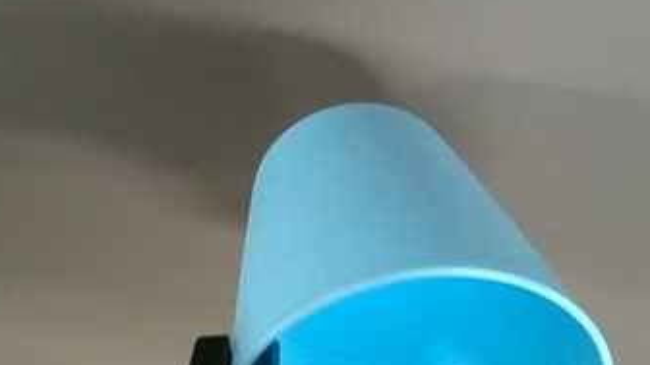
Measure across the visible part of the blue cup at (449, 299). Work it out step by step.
Physical size: about 7.2 cm
Endpoints: (244, 252), (600, 334)
Apparent size = sqrt((600 - 244)^2 + (334 - 252)^2) = 365 px
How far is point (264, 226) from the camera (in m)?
0.166
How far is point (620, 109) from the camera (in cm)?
23.9
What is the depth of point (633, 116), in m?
0.240
